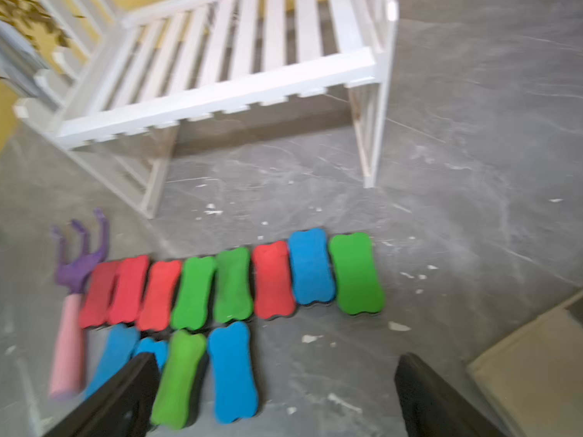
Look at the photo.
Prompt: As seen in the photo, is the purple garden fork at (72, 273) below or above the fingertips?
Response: In the photo, the purple garden fork at (72, 273) is above the fingertips.

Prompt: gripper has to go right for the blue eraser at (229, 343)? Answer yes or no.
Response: No

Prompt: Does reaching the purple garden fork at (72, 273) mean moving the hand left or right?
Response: Left, that's it.

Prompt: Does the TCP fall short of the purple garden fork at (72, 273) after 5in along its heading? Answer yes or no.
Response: Yes

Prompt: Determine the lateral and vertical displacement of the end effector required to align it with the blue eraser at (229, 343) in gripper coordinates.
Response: You'd move 4.0cm left and 11.3cm down.

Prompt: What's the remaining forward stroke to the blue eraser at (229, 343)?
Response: 10.2cm.

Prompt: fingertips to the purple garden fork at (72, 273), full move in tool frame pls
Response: It's 25.8cm left, 12.0cm down and 20.4cm forward.

